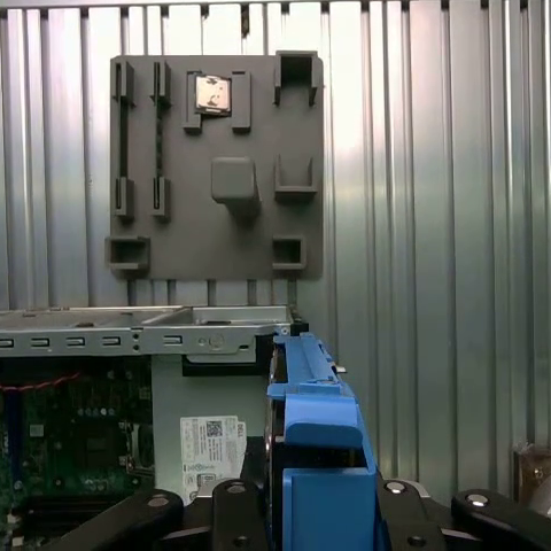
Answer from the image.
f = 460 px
I need the grey slotted fixture plate at column 216, row 198 at the green circuit board at column 76, row 436. Do I move it left or right in the picture? left
I'm trying to figure out the layout here. Is the grey slotted fixture plate at column 216, row 198 on the left or the right of the motherboard at column 45, row 442 in the photo? right
Image-space vertical direction needed to move the green circuit board at column 76, row 436 onto the grey slotted fixture plate at column 216, row 198: up or down? up
Is the grey slotted fixture plate at column 216, row 198 less than 14 centimetres wide? (Y/N) N
With the grey slotted fixture plate at column 216, row 198 as the fixed target, is the motherboard at column 45, row 442 moved down or up in the image? up
